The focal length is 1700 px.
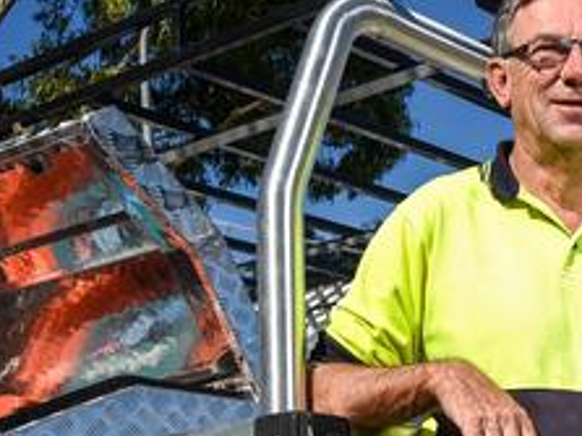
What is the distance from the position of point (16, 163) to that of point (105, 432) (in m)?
0.78

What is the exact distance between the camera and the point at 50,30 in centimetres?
1672

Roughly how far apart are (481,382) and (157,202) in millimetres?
1735

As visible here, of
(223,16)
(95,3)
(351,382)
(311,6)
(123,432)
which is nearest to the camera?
(351,382)

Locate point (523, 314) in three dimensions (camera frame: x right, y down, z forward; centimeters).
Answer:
(34, 14, 245)

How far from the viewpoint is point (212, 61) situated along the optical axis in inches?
134

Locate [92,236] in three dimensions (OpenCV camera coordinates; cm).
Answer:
(-47, 4, 416)

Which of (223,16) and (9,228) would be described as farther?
(223,16)

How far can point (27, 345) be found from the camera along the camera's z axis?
455 cm

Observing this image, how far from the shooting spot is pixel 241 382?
4.10 metres

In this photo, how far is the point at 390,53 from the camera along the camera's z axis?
10.4 feet

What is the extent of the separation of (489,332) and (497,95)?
0.43 m

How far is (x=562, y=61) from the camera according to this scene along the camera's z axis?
2.56 meters

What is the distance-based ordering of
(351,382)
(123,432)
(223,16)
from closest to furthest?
(351,382) → (123,432) → (223,16)

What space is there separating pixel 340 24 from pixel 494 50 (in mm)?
253

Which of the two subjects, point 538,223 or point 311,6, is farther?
point 311,6

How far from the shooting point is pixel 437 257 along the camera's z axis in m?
2.53

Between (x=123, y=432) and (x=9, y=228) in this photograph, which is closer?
(x=123, y=432)

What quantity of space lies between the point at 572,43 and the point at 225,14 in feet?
34.9

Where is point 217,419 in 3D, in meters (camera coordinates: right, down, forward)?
(-0.16, 0.45, 3.83)

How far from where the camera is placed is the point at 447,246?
2.53m

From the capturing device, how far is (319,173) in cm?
419

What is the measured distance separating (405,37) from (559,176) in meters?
0.47
